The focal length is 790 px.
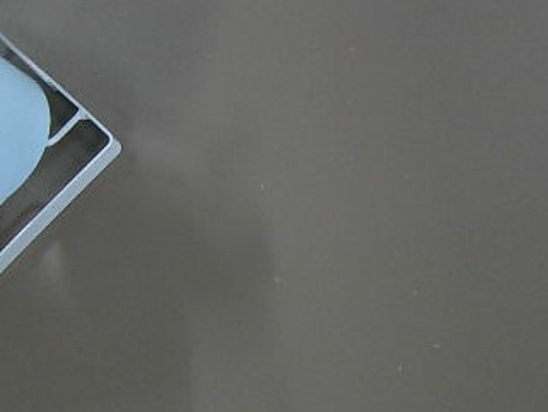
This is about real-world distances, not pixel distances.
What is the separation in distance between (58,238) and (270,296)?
0.395 feet

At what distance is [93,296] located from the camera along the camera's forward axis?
43.6cm

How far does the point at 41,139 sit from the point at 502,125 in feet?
0.774

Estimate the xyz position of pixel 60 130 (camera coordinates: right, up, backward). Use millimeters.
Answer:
(-117, 42, -457)

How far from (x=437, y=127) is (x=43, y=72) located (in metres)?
0.225

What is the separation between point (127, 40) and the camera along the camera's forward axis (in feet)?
1.555

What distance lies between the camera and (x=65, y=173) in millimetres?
457

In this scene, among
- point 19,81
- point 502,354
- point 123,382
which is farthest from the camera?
point 123,382

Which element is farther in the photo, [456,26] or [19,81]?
[456,26]

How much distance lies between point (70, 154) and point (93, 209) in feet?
0.115

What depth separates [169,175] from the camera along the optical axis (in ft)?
1.470

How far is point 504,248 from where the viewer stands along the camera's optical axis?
16.09 inches

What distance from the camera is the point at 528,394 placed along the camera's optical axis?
38.8cm

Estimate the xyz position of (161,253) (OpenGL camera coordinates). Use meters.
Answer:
(-0.060, -0.025, -0.437)

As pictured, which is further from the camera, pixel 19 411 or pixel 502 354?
pixel 19 411

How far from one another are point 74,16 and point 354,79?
0.171m

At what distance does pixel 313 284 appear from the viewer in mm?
420

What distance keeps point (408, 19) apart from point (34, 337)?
0.879ft

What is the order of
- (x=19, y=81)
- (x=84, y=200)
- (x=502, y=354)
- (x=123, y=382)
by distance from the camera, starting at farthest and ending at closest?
(x=84, y=200) → (x=123, y=382) → (x=502, y=354) → (x=19, y=81)

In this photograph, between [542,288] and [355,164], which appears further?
[355,164]

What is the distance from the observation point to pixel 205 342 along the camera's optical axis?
16.54 inches

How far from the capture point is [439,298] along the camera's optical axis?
1.337 feet

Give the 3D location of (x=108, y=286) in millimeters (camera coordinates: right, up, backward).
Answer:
(-87, -42, -436)
